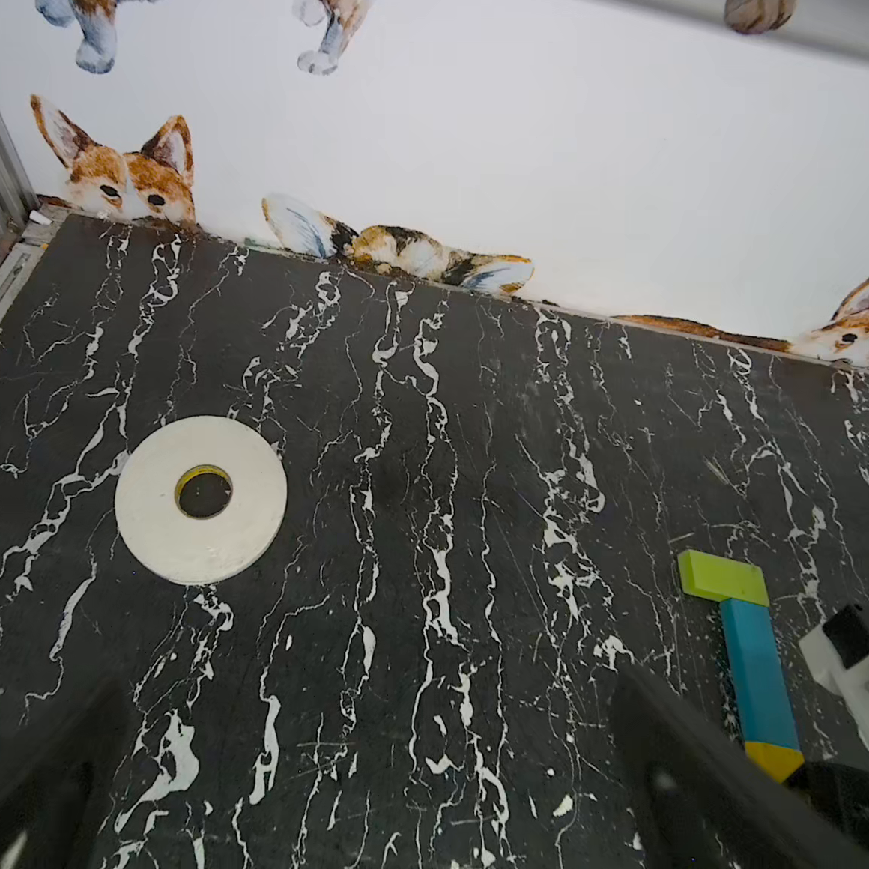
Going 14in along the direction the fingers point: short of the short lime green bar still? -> no
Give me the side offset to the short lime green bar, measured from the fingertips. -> right: 10.8in
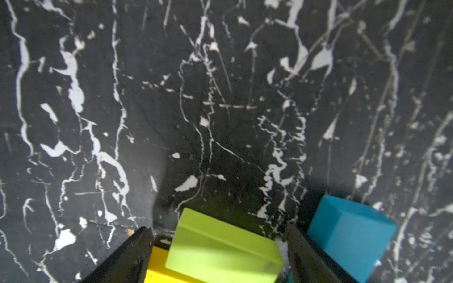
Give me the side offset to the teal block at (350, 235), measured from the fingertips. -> right: 2.4in
